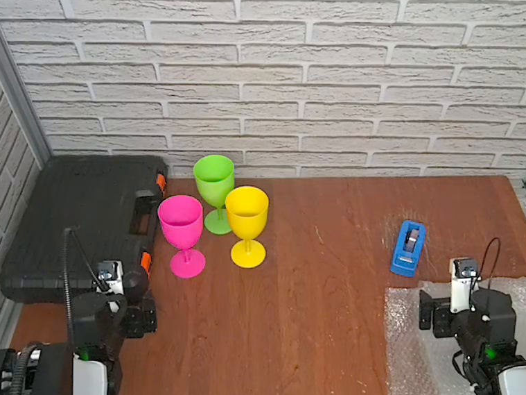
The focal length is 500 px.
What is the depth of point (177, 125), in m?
1.147
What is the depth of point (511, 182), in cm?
125.3
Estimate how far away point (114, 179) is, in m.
1.128
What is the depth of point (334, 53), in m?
1.012
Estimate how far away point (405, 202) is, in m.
1.194
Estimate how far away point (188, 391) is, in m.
0.903
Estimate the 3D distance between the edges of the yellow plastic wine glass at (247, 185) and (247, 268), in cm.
19.3
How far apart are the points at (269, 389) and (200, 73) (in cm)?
64.7
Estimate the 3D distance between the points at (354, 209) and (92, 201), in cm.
59.0
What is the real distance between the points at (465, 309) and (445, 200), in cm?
42.2
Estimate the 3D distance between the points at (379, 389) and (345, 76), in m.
0.627
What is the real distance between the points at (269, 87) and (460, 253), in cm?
55.2
